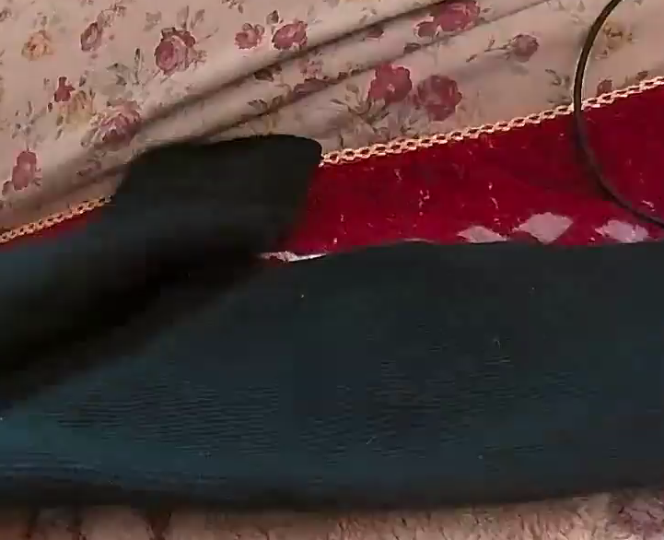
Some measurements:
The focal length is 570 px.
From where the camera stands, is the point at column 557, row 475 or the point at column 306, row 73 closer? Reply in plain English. Of the point at column 557, row 475 and the point at column 306, row 73, the lower depth value goes to the point at column 557, row 475.
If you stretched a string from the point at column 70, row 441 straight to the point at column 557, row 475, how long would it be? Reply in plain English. The actual distance between the point at column 70, row 441 and the point at column 557, row 475 is close to 4 in.
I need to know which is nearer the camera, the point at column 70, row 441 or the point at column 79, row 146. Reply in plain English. Comparing how far the point at column 70, row 441 and the point at column 79, row 146 are from the camera, the nearer is the point at column 70, row 441.
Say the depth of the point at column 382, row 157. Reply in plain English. The distance from the camera to the point at column 382, row 157 is 12 in.
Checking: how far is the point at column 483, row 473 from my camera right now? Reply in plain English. The camera is separated from the point at column 483, row 473 by 4 in.
